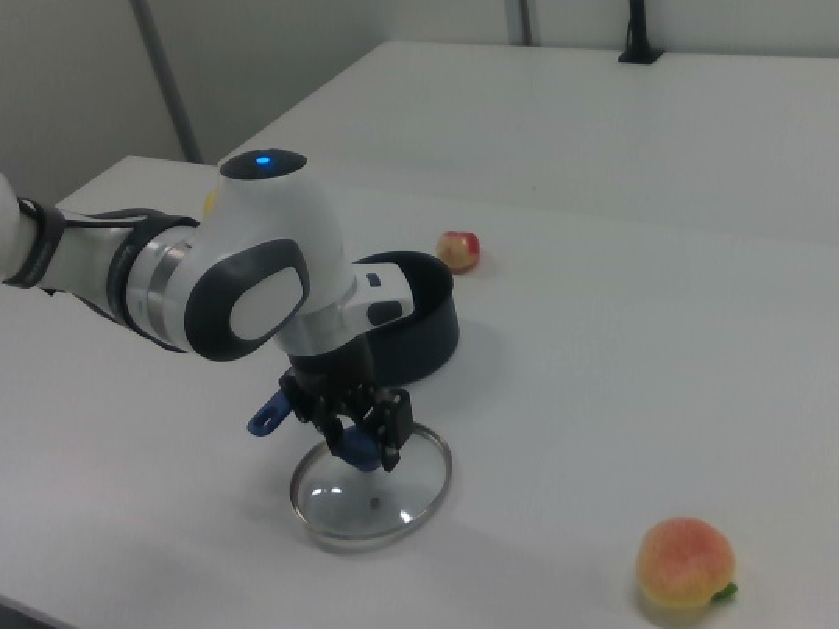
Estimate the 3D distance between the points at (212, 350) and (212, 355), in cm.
0.6
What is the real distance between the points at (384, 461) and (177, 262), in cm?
32.3
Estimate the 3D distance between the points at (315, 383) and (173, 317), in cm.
18.3
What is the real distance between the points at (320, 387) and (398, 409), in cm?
7.5
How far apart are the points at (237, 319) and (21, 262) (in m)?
0.158
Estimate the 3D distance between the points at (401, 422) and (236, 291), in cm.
25.1
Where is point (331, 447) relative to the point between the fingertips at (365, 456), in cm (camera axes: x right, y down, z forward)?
-3.5, -1.0, -0.1
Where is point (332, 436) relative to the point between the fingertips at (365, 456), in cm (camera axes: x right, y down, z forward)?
-3.3, -2.1, -0.3
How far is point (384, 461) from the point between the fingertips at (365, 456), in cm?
4.0
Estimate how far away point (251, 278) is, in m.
0.721
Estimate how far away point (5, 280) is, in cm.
57.4
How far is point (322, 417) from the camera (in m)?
0.932
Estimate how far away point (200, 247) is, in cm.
72.7
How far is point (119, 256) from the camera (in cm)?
75.3
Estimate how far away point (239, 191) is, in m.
0.739
